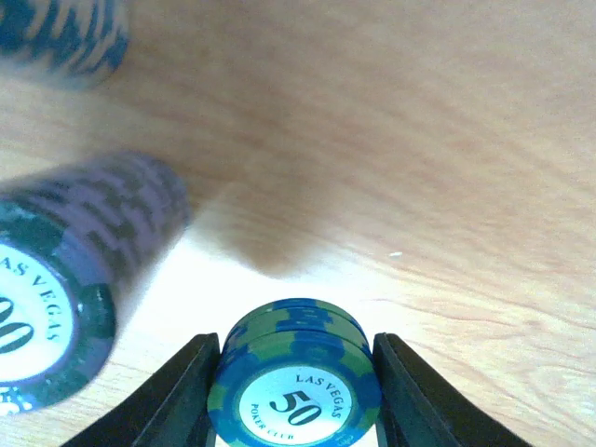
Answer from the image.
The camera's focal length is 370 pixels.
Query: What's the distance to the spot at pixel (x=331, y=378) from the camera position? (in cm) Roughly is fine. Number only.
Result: 8
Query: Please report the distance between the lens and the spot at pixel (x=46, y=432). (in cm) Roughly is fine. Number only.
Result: 15
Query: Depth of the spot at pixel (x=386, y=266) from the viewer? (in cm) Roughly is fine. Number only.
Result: 14
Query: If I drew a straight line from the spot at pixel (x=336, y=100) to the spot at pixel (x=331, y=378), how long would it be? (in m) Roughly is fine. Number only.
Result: 0.09
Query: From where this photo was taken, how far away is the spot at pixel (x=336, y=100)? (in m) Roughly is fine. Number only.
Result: 0.12
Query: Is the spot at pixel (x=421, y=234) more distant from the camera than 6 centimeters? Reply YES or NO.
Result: YES
